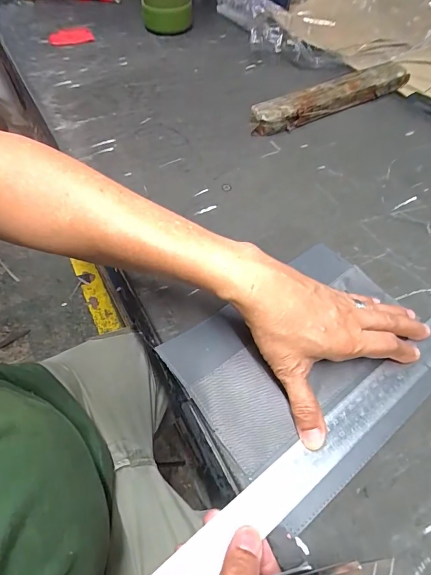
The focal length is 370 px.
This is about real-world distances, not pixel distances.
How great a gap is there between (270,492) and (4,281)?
1.482 meters

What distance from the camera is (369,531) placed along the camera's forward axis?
0.257 metres

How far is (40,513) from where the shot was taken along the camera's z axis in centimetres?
26.1

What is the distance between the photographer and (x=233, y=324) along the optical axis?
34.6 centimetres

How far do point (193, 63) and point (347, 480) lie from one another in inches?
26.63

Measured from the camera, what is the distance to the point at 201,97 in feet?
1.914

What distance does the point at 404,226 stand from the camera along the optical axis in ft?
1.429

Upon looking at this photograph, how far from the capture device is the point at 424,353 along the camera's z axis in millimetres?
334

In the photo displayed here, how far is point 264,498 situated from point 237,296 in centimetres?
14.7

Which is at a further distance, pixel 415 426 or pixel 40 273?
pixel 40 273

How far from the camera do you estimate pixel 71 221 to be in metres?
0.259

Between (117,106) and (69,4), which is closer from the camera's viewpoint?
(117,106)

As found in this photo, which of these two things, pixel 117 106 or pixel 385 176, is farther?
pixel 117 106

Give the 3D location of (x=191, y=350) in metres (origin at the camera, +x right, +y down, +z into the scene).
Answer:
(-0.022, 0.056, 0.330)

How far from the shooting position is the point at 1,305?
1.383 meters

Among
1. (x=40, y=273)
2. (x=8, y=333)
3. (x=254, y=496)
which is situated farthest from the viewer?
(x=40, y=273)

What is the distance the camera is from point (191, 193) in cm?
45.9

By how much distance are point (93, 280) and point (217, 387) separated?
3.958ft

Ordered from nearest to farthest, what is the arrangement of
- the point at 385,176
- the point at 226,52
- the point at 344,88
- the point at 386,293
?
the point at 386,293 < the point at 385,176 < the point at 344,88 < the point at 226,52

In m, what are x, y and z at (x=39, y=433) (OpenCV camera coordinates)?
(-0.146, 0.122, 0.307)

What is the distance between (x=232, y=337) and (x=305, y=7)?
0.885 meters

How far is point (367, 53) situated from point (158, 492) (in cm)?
84.7

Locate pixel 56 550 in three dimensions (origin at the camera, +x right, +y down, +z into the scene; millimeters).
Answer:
(-113, 187, 262)
